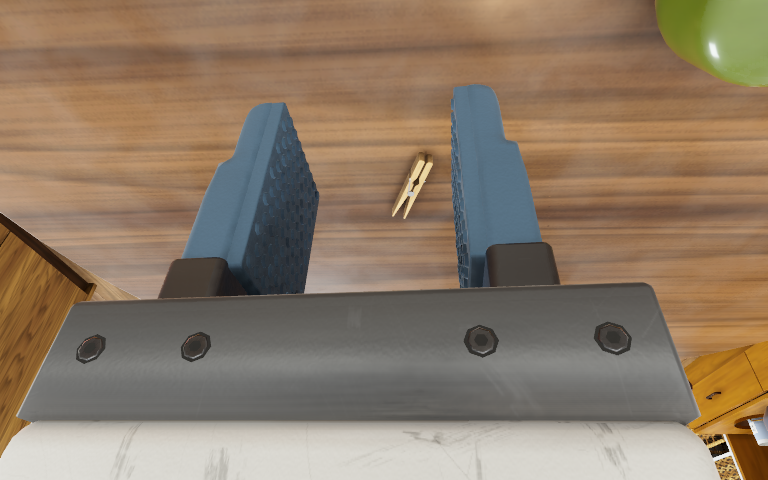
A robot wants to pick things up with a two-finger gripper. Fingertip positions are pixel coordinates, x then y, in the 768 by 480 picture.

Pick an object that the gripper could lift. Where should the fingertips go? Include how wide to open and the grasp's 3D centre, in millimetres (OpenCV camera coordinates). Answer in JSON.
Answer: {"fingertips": [[391, 179], [430, 188]], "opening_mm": 35, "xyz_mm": [23, -47, 374]}

